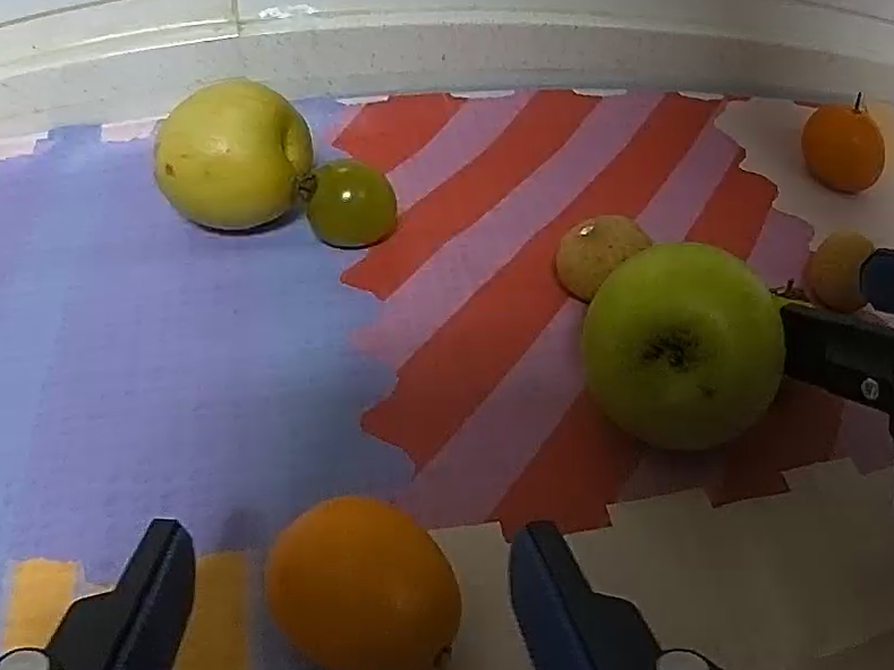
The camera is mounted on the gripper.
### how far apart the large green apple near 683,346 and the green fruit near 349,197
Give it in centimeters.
roughly 10.9 centimetres

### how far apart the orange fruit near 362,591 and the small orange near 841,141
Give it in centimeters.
roughly 26.5 centimetres

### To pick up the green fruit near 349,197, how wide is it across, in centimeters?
roughly 2.7 centimetres

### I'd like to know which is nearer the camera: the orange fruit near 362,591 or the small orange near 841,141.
the orange fruit

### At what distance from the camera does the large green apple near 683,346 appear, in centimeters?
roughly 13.4 centimetres

